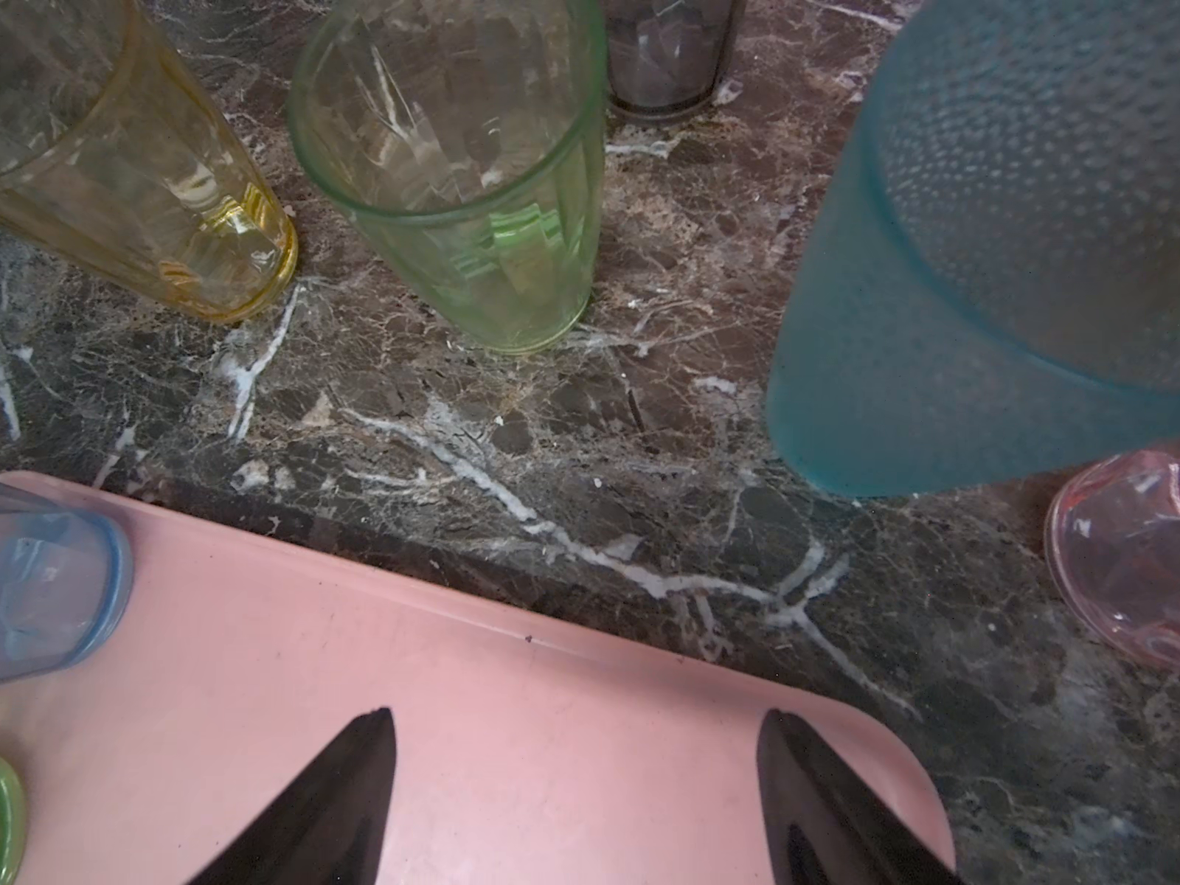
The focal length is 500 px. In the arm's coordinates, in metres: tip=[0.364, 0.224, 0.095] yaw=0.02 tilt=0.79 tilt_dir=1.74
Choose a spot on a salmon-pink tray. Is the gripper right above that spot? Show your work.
Salmon-pink tray: pixel (575, 742)
Where the gripper would land: (601, 692)
Error right in the image: about -0.009 m
Error up in the image: about -0.014 m
Image right, in the arm's axes = (cos(yaw), sin(yaw)) = (cos(0.02), sin(0.02)) = (1.000, 0.020)
Image up, in the arm's axes = (-sin(yaw), cos(yaw)) = (-0.020, 1.000)
Move = error right * image right + error up * image up = -0.009 * (1.000, 0.020) + (-0.014) * (-0.020, 1.000) = (-0.009, -0.014) m
Target = tip + move = (0.364, 0.224) + (-0.009, -0.014) = (0.355, 0.210) m
Length of the move = sqrt((-0.009)^2 + (-0.014)^2) = 0.017 m
Lined up (within 0.02 m)? 0.017 < 0.02, so yes
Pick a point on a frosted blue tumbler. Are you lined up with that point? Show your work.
Frosted blue tumbler: pixel (0, 573)
Where the gripper would land: (601, 692)
Error right in the image: about -0.185 m
Error up in the image: about 0.037 m
Image right, in the arm's axes = (cos(yaw), sin(yaw)) = (cos(0.02), sin(0.02)) = (1.000, 0.020)
Image up, in the arm's axes = (-sin(yaw), cos(yaw)) = (-0.020, 1.000)
Move = error right * image right + error up * image up = -0.185 * (1.000, 0.020) + 0.037 * (-0.020, 1.000) = (-0.186, 0.033) m
Target = tip + move = (0.364, 0.224) + (-0.186, 0.033) = (0.178, 0.257) m
Length of the move = sqrt((-0.186)^2 + 0.033^2) = 0.189 m
Lined up (within 0.02 m)? 0.189 >= 0.02, so no
